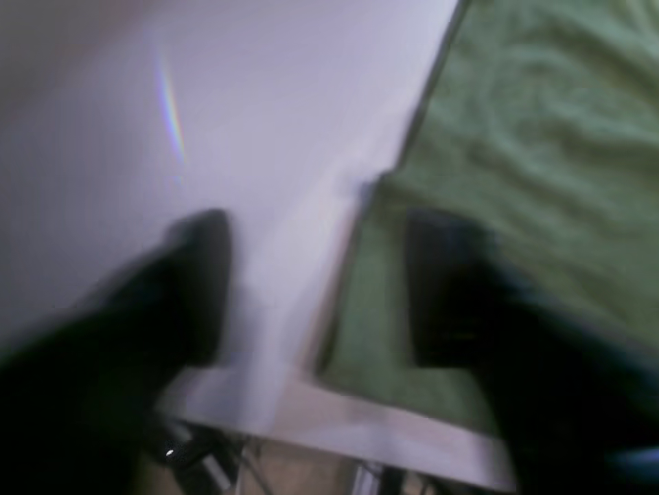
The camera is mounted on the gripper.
A string stretched from the spot at pixel (230, 383) to the spot at pixel (546, 204) would measure 216 millimetres.
The spot at pixel (447, 198) appears at a camera distance of 221 millimetres.
As for the spot at pixel (266, 430) and the spot at pixel (638, 257), the farther away is the spot at pixel (638, 257).
